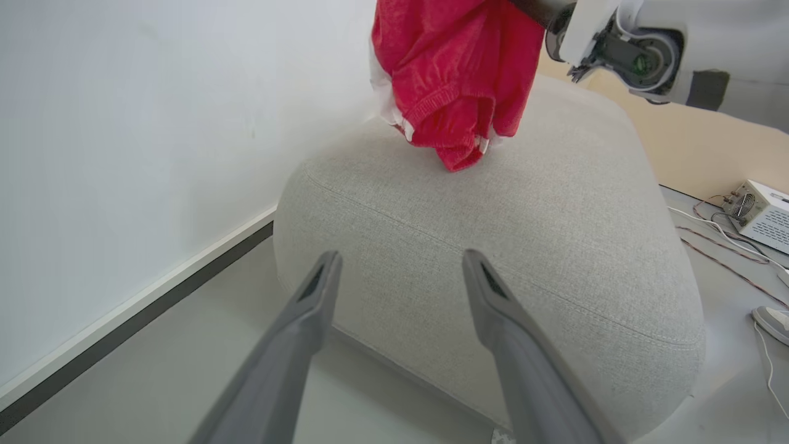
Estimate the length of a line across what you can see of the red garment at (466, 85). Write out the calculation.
Real size ~ 16.0 cm
Endpoints: (392, 85), (531, 85)
Size in the image = 531 - 392 = 139 px
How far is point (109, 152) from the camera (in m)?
0.373
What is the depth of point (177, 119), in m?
0.435
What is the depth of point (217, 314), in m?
0.570
